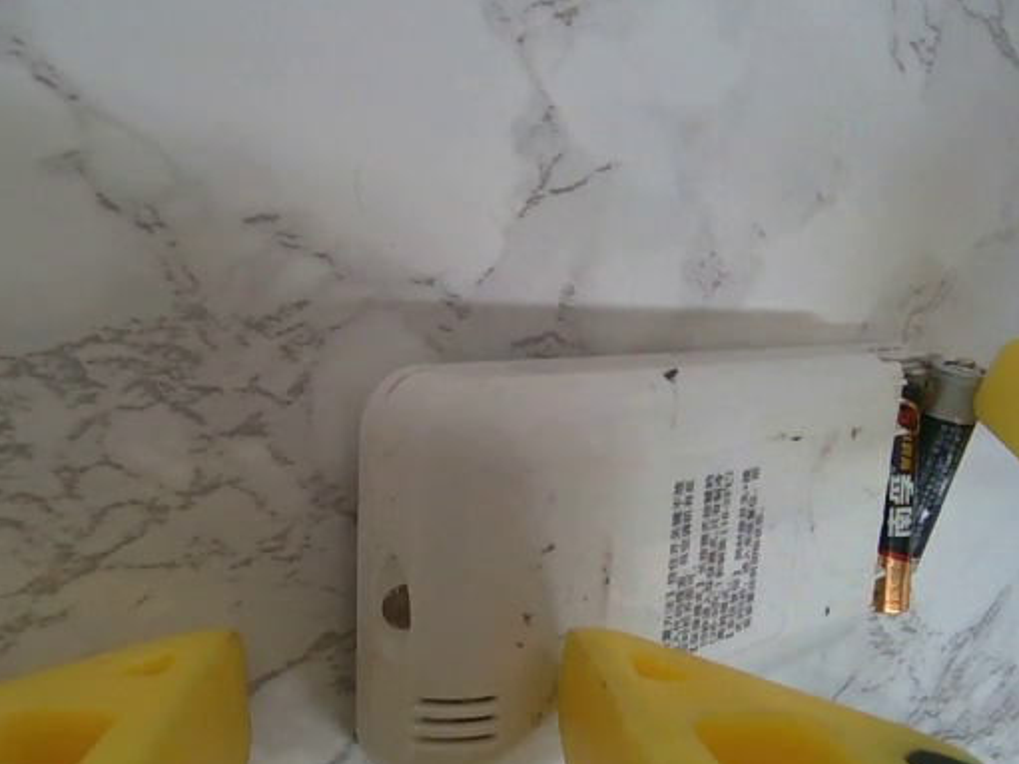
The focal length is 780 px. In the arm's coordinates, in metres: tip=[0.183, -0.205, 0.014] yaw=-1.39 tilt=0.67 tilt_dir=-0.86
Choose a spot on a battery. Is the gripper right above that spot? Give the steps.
Battery: pixel (954, 380)
Where the gripper would land: (404, 664)
Gap right in the picture ≈ 0.111 m
Gap up in the picture ≈ 0.029 m
Picture right, in the arm's axes = (cos(yaw), sin(yaw)) = (cos(-1.39), sin(-1.39)) = (0.180, -0.984)
Picture up, in the arm's axes = (-sin(yaw), cos(yaw)) = (0.984, 0.180)
Move = gap right × picture right + gap up × picture up = 0.111 × (0.180, -0.984) + 0.029 × (0.984, 0.180) = (0.049, -0.104) m
New position = tip + move = (0.183, -0.205) + (0.049, -0.104) = (0.232, -0.309) m
Distance to move = √(0.049² + (-0.104)²) = 0.115 m
Lined up (within 0.02 m)? 0.115 ≥ 0.02, so no
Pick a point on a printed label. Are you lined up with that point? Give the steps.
Printed label: pixel (710, 589)
Where the gripper would land: (404, 664)
Gap right in the picture ≈ 0.043 m
Gap up in the picture ≈ 0.004 m
Picture right, in the arm's axes = (cos(yaw), sin(yaw)) = (cos(-1.39), sin(-1.39)) = (0.180, -0.984)
Picture up, in the arm's axes = (-sin(yaw), cos(yaw)) = (0.984, 0.180)
Move = gap right × picture right + gap up × picture up = 0.043 × (0.180, -0.984) + 0.004 × (0.984, 0.180) = (0.012, -0.042) m
New position = tip + move = (0.183, -0.205) + (0.012, -0.042) = (0.195, -0.247) m
Distance to move = √(0.012² + (-0.042)²) = 0.044 m
Lined up (within 0.02 m)? 0.044 ≥ 0.02, so no
